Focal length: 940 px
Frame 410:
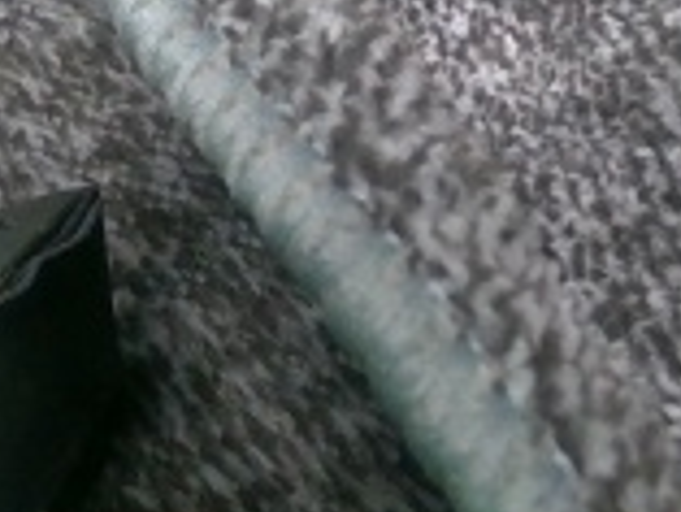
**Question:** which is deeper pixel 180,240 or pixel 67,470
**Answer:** pixel 180,240

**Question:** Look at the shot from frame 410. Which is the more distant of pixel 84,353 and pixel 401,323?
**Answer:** pixel 84,353

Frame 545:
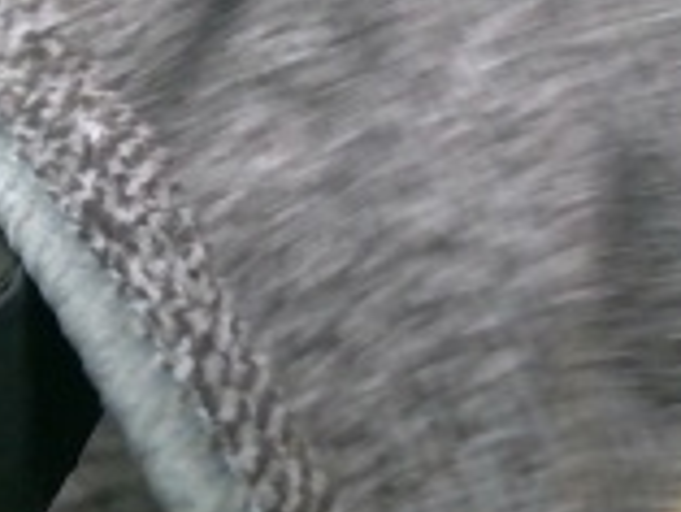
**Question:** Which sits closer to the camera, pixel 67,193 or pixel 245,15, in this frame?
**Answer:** pixel 67,193

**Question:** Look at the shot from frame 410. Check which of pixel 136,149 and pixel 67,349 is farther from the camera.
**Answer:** pixel 136,149

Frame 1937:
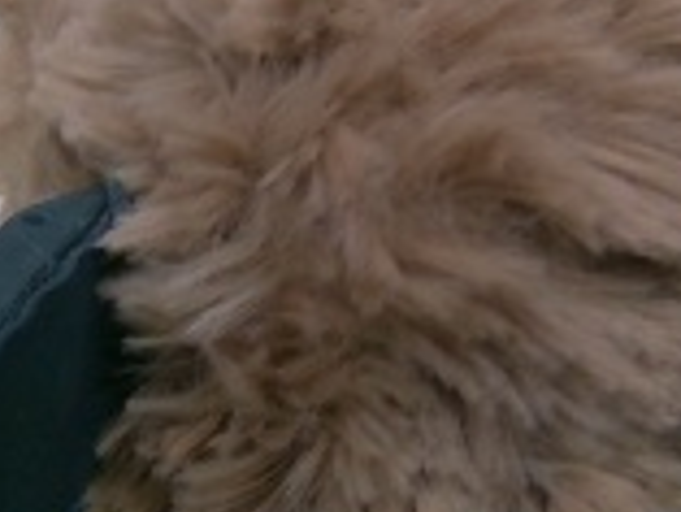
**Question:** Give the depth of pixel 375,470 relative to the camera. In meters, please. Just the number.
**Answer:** 0.085

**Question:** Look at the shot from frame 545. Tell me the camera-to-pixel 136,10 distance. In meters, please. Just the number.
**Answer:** 0.120

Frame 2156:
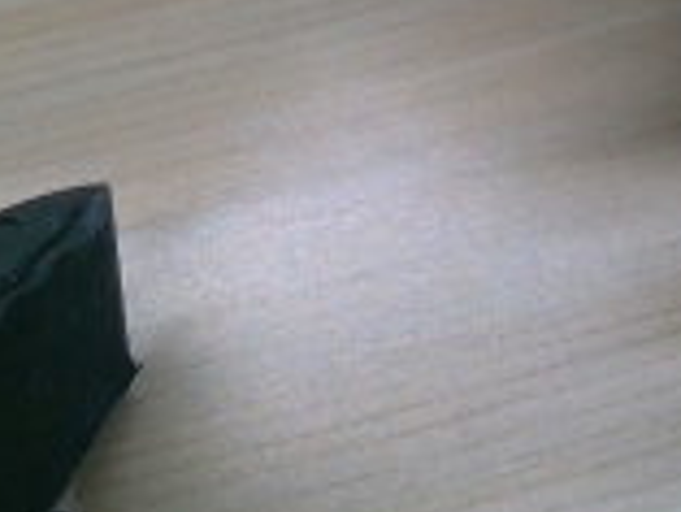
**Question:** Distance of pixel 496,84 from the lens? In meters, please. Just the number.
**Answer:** 0.118

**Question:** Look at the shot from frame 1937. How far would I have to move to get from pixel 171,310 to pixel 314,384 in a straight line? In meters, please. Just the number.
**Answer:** 0.015

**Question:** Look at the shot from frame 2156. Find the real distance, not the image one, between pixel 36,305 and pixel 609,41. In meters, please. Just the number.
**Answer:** 0.080

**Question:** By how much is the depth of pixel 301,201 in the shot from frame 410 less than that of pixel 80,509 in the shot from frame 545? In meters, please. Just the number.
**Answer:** 0.052

